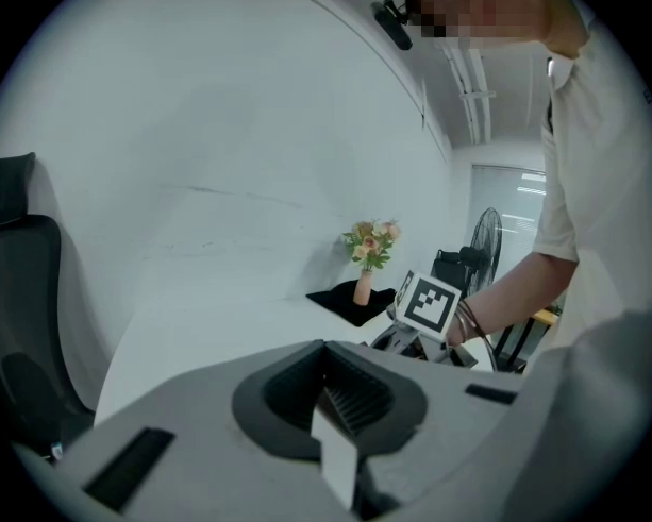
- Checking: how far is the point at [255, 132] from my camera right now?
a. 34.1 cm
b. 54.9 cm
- a. 34.1 cm
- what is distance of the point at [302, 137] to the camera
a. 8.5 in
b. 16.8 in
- b. 16.8 in
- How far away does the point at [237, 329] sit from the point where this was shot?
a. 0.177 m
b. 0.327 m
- b. 0.327 m
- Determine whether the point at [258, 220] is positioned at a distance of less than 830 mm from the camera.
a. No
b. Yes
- b. Yes
